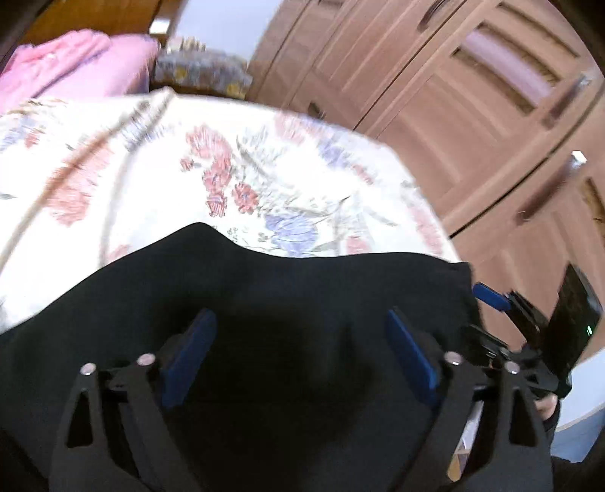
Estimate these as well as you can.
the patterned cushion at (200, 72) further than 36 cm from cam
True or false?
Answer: True
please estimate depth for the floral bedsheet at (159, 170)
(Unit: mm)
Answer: 178 mm
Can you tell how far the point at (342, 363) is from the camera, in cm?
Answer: 15.1 cm
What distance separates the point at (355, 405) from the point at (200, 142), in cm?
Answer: 28.0 cm
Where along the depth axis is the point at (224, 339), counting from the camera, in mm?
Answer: 130 mm
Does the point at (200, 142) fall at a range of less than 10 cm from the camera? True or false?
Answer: False
